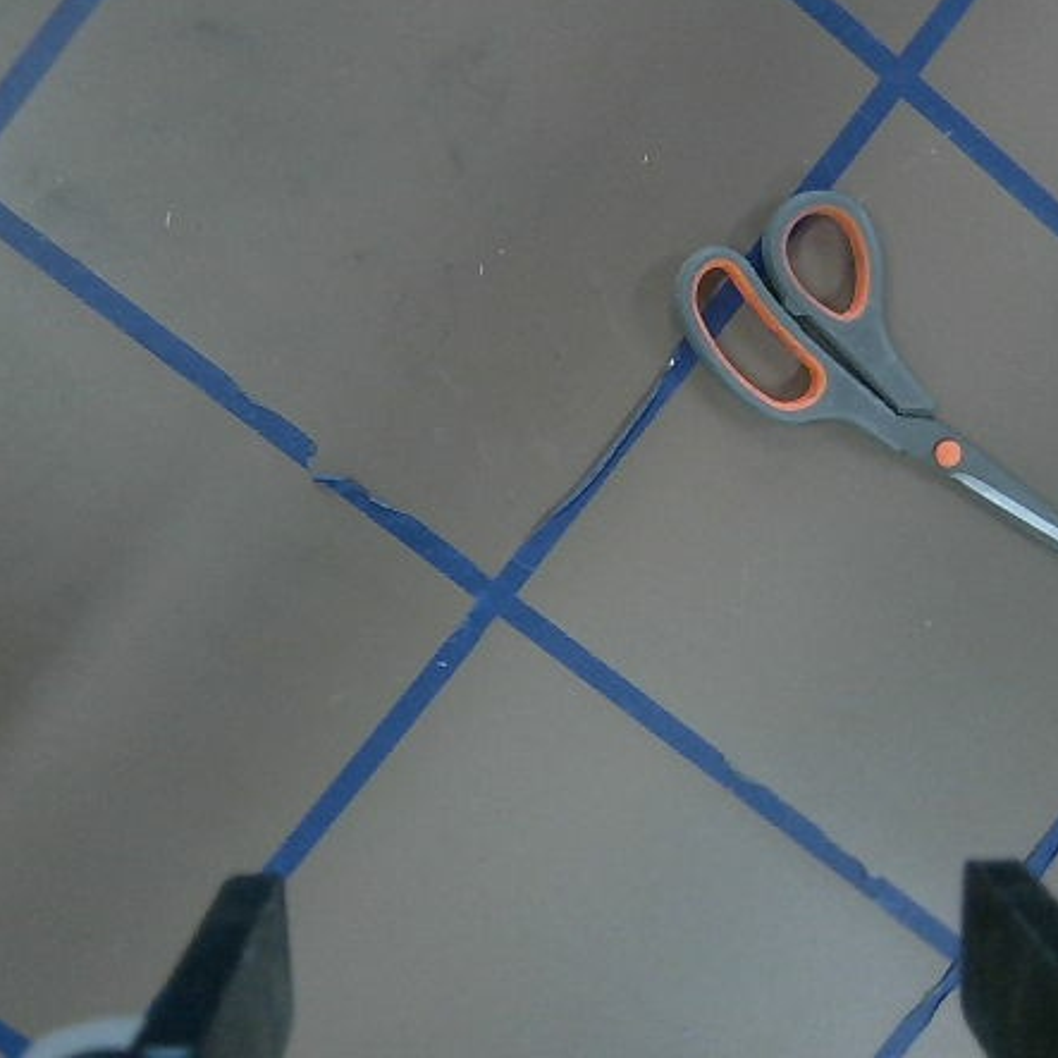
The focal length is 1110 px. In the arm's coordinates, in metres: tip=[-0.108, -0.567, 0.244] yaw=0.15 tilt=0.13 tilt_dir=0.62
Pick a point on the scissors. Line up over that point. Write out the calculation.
Scissors: pixel (856, 383)
Spot straight below the gripper: (497, 616)
Error right in the image ≈ 0.134 m
Error up in the image ≈ 0.082 m
Image right, in the arm's axes = (cos(yaw), sin(yaw)) = (cos(0.15), sin(0.15)) = (0.989, 0.149)
Image up, in the arm's axes = (-sin(yaw), cos(yaw)) = (-0.149, 0.989)
Move = error right × image right + error up × image up = 0.134 × (0.989, 0.149) + 0.082 × (-0.149, 0.989) = (0.120, 0.101) m
New position = tip + move = (-0.108, -0.567) + (0.120, 0.101) = (0.012, -0.466) m
Distance to move = √(0.120² + 0.101²) = 0.157 m
Lined up already (within 0.02 m)? 0.157 ≥ 0.02, so no
